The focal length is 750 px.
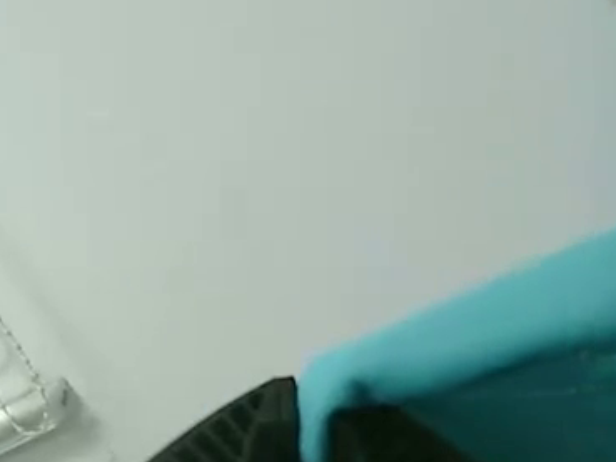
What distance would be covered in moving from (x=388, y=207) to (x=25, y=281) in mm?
319

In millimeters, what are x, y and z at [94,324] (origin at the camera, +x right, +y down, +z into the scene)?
(-186, 82, 669)

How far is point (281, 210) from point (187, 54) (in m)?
0.14

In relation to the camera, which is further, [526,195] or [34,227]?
[34,227]

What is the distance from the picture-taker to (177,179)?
0.62m

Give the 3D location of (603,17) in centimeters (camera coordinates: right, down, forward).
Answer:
(21.6, -15.6, 55.1)

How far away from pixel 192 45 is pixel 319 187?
0.15 m

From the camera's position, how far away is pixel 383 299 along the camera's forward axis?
0.63 metres

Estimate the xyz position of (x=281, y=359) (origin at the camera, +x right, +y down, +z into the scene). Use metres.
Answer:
(-0.023, 0.112, 0.652)

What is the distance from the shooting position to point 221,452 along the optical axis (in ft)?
0.36

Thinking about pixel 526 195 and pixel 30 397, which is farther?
pixel 30 397

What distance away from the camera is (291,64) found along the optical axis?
0.59m

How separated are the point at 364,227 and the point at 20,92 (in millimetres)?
294

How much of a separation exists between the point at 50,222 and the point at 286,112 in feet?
0.73

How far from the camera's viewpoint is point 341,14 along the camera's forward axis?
575mm

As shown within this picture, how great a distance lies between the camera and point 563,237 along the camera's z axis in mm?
596

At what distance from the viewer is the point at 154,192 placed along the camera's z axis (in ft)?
2.07

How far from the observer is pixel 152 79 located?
60.6cm

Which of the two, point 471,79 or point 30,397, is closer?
point 471,79

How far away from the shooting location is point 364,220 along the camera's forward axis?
61.4cm

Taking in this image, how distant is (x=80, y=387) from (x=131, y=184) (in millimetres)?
196
